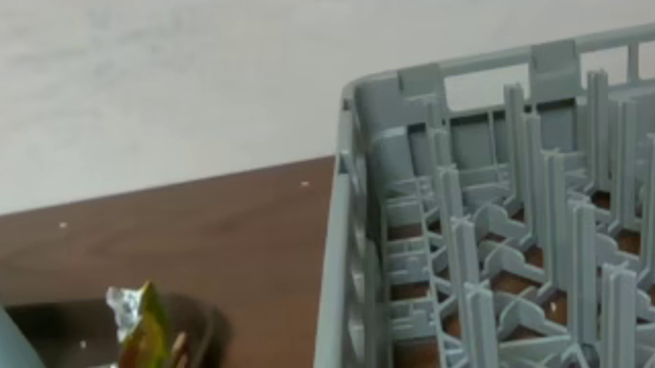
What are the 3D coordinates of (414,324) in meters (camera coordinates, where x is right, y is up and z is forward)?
(0.048, -0.077, 0.359)

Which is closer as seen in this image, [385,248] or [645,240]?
[645,240]

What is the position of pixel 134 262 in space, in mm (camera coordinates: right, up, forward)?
(-149, -62, 513)

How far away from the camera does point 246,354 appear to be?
381 millimetres

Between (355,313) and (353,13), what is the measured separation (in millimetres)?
369

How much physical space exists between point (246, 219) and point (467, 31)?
0.243 m

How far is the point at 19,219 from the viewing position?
639 mm

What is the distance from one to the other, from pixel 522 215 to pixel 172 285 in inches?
9.89

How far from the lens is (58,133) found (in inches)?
24.52

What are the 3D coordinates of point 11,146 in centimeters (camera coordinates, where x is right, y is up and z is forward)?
(-29.5, 3.4, 63.1)

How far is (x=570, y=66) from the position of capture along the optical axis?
465 mm

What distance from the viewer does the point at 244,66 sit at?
1.929 ft

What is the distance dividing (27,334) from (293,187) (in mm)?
238

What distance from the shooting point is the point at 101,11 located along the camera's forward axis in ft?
1.886

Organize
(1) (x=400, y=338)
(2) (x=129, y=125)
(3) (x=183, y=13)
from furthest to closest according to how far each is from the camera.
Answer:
1. (2) (x=129, y=125)
2. (3) (x=183, y=13)
3. (1) (x=400, y=338)

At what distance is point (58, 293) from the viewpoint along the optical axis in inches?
19.47

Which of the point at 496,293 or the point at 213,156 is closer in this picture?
the point at 496,293

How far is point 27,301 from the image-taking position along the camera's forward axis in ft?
1.621

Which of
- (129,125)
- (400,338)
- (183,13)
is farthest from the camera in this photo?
(129,125)

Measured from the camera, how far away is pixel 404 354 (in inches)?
13.71

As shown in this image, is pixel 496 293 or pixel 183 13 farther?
pixel 183 13

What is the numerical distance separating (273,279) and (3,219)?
1.125ft

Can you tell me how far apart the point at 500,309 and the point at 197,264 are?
9.14 inches
